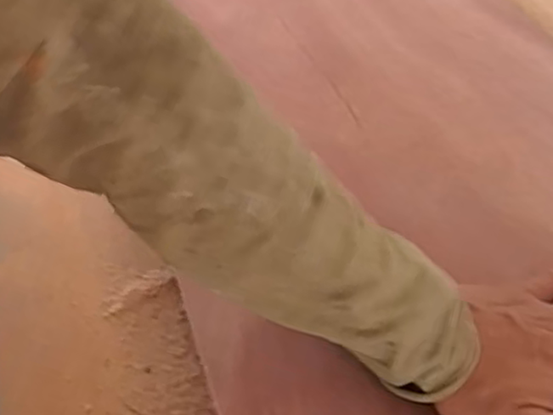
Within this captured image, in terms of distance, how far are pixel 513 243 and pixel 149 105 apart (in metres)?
0.312

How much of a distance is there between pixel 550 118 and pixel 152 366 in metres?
0.383

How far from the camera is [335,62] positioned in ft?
2.036

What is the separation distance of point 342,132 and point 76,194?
0.789 feet

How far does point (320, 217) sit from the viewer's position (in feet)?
1.113

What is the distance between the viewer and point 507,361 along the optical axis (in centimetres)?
39.6

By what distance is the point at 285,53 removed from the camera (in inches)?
24.90

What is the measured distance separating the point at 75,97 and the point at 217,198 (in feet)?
0.258

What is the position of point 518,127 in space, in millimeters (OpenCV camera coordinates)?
(203, -70, 572)

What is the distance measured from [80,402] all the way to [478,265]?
11.36 inches

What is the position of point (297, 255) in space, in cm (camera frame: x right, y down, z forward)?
(1.0, 2.2, 33.7)

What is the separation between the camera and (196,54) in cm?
27.7

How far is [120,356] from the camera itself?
50.2 centimetres

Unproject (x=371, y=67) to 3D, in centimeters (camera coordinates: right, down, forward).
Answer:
(8.8, -13.1, 61.9)

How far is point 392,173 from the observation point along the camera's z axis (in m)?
0.534

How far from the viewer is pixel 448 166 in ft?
1.786

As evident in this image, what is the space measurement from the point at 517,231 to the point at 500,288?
0.205 ft

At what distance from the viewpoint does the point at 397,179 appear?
53.1cm
